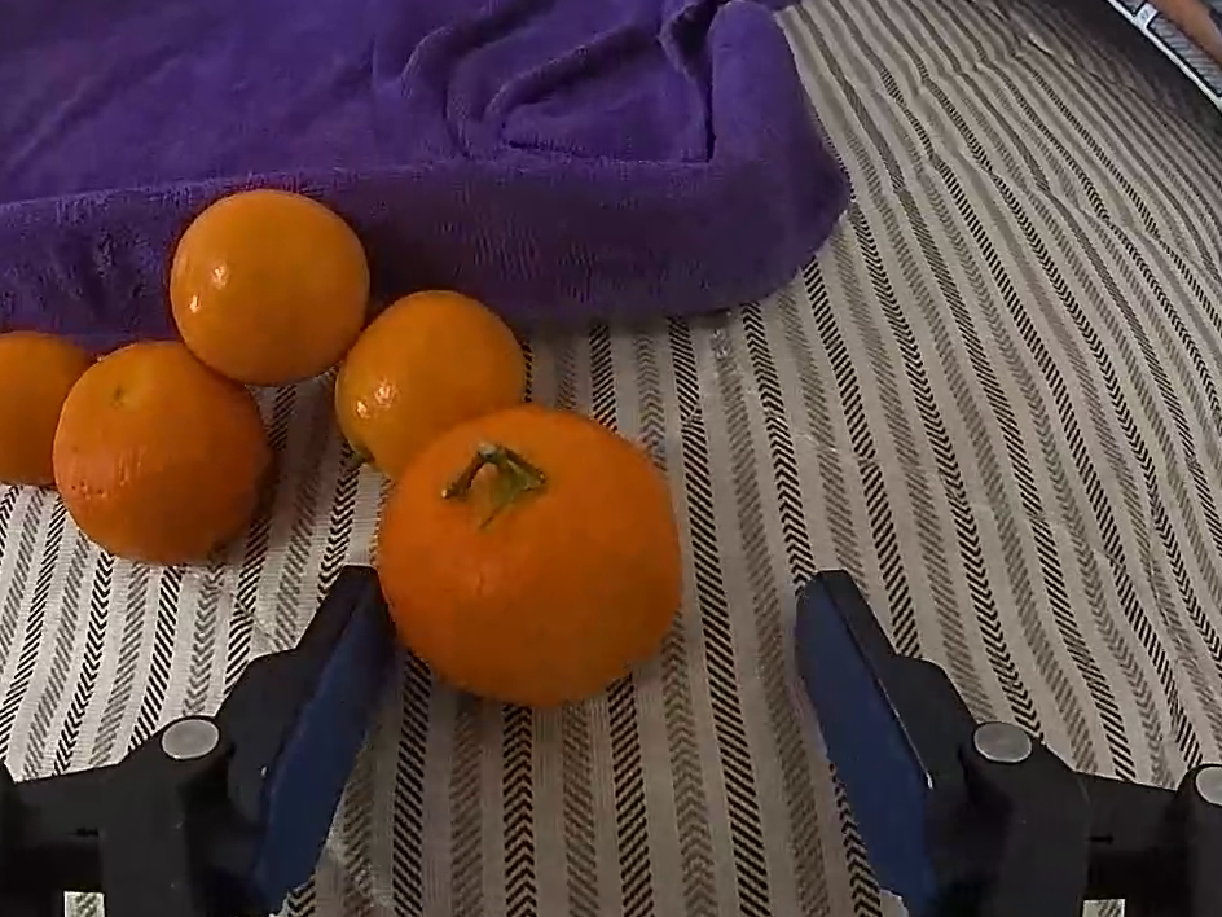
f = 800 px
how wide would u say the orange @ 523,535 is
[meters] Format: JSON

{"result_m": 0.040}

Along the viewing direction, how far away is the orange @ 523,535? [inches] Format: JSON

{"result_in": 3.8}

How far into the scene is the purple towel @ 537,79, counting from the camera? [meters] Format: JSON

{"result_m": 0.201}

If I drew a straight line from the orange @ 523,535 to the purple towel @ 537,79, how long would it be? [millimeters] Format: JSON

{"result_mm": 144}

